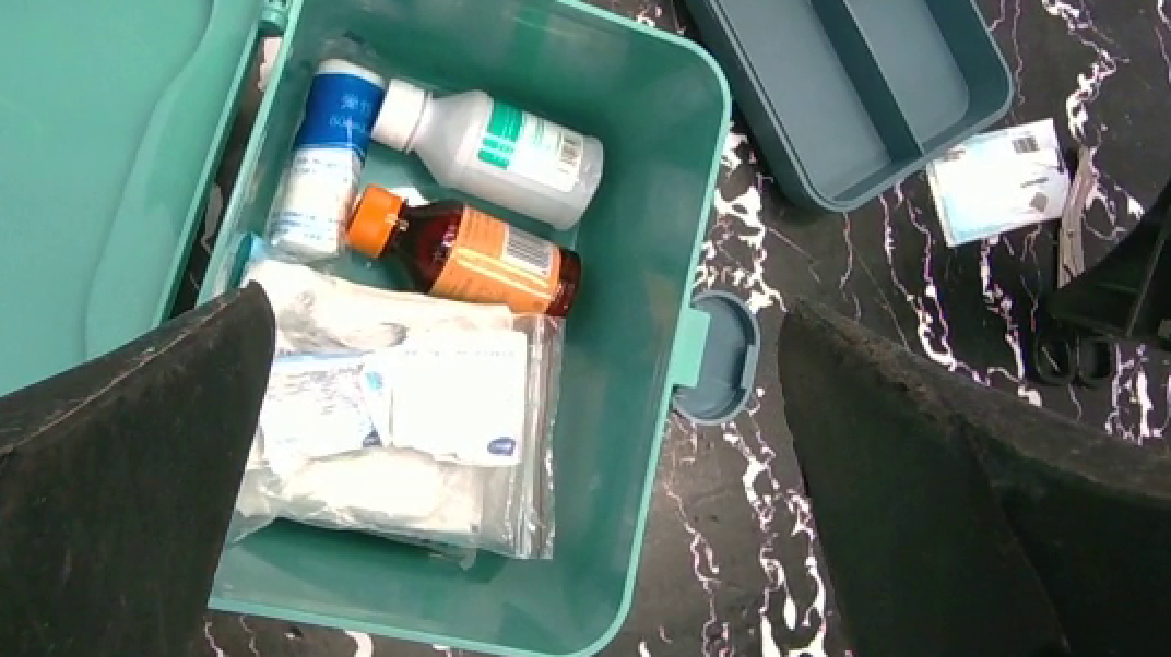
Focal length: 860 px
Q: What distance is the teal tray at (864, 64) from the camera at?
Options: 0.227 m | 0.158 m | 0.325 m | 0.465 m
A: 0.465 m
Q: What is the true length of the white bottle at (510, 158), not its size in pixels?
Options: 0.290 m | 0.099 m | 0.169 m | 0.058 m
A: 0.099 m
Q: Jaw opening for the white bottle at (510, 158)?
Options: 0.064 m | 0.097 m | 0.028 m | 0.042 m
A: 0.042 m
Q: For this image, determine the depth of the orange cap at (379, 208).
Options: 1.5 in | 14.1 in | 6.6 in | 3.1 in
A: 14.1 in
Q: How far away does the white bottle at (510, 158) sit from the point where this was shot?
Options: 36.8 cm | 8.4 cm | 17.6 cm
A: 36.8 cm
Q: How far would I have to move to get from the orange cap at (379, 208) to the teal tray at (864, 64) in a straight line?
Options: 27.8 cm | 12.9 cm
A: 27.8 cm
